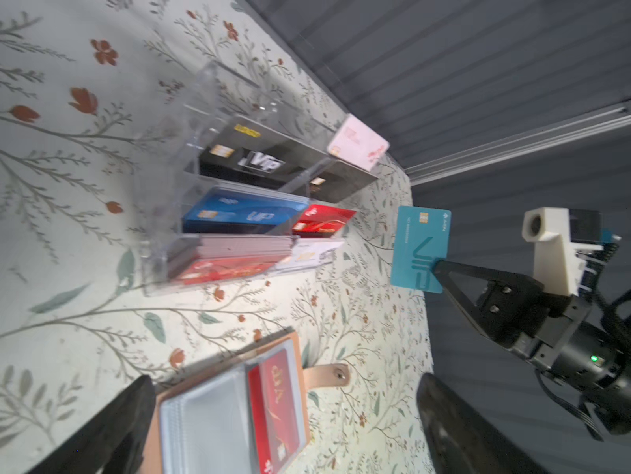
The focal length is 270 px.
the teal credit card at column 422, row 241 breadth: 5.5 centimeters.
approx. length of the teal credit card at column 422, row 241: 8.5 centimeters.
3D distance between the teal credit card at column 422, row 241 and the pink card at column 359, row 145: 13.2 centimeters.
